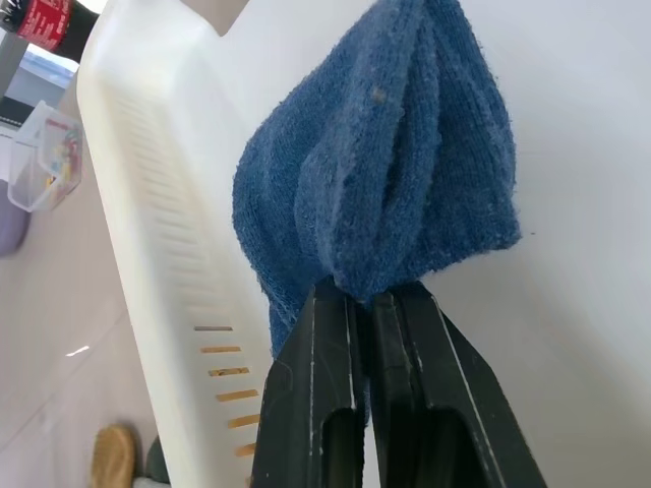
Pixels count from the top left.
Q: What's the z-distance of point <154, 193> from the camera?
[A] 211 millimeters [B] 127 millimeters [C] 349 millimeters
A: A
Q: What is the distance between the camera and the basket @ <153, 204>?
[A] 131 millimeters [B] 205 millimeters [C] 321 millimeters
A: B
Q: How much distance lies between point <460, 48> and the basket @ <153, 204>, point to point?
[A] 363 millimeters [B] 80 millimeters [C] 170 millimeters
A: C
Q: From this vantage point, how far off is the royal blue sock @ <388, 173>?
[A] 73 millimeters [B] 39 millimeters
A: A
Q: Tell which is farther away: point <410, 170> or point <128, 203>.
[A] point <128, 203> [B] point <410, 170>
A: A
Q: depth from camera for point <69, 401>
[A] 376 millimeters [B] 2747 millimeters [C] 730 millimeters [D] 1416 millimeters
A: A
Q: Which is at less depth: point <460, 48> or point <70, 18>?
[A] point <70, 18> [B] point <460, 48>
A: B
